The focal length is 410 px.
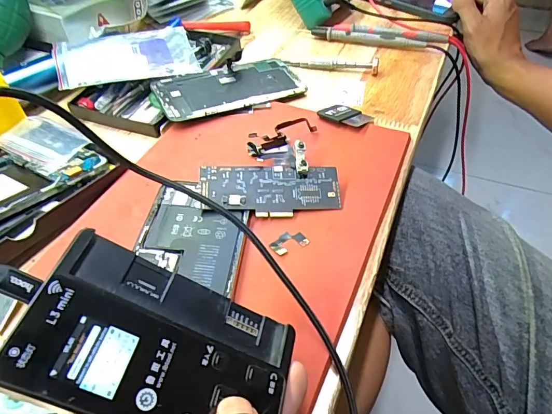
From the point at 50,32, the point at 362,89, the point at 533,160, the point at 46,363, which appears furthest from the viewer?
the point at 533,160

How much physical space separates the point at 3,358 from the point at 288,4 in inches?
21.00

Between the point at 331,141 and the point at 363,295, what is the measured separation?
0.14 m

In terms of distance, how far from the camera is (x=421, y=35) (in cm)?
46.7

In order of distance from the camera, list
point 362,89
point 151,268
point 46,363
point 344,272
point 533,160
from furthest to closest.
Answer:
point 533,160
point 362,89
point 344,272
point 151,268
point 46,363

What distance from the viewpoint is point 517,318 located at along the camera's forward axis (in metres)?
0.34

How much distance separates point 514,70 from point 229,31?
338mm

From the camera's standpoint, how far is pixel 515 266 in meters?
0.36

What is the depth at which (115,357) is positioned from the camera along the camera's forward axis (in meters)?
0.15

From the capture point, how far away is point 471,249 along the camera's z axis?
0.35 meters

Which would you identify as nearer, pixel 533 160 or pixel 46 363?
pixel 46 363

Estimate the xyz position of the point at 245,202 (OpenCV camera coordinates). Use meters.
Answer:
(-0.021, -0.003, 0.282)

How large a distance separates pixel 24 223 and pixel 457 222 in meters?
0.34

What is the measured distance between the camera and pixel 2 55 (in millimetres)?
436

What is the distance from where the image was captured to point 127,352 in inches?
6.05

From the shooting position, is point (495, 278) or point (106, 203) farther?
point (495, 278)

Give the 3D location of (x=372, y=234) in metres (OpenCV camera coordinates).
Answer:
(0.064, 0.019, 0.274)

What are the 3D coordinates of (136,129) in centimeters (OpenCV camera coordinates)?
(-12.5, -6.9, 36.7)

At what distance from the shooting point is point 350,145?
34.0 centimetres

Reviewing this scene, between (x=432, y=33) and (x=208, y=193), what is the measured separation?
35.3 cm

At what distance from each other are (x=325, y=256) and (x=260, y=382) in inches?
4.16

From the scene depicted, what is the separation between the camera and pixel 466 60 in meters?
0.50
